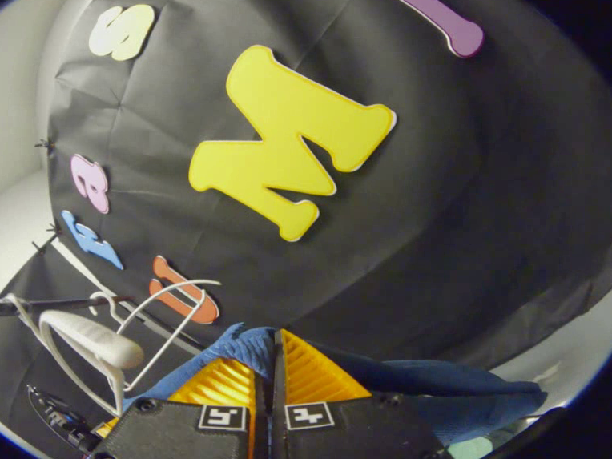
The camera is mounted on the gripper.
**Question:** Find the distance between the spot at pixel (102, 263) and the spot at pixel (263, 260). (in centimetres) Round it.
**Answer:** Around 76 centimetres.

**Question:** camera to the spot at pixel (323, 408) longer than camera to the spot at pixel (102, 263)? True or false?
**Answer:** False.

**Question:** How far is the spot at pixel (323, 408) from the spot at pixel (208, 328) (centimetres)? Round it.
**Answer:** Around 87 centimetres.

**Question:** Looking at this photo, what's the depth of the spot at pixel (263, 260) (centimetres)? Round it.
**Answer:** Around 57 centimetres.

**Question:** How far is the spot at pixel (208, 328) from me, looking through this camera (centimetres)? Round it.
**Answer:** Around 80 centimetres.

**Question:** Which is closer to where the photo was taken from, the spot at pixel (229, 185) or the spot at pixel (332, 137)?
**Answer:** The spot at pixel (332, 137).

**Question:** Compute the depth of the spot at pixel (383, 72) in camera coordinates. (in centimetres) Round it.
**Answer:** Around 31 centimetres.

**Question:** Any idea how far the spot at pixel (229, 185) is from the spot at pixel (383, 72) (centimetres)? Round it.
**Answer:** Around 37 centimetres.

